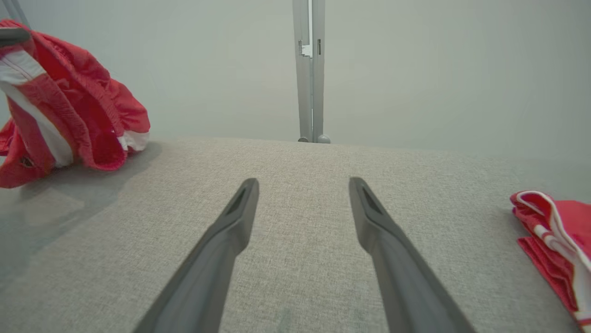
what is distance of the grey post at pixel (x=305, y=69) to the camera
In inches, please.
24.3in

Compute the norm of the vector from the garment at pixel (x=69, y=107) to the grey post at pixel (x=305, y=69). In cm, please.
50.0cm

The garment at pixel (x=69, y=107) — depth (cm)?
26.8cm

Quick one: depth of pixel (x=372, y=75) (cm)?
58.5cm

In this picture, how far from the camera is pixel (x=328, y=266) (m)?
0.180m

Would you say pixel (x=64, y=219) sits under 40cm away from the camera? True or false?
true

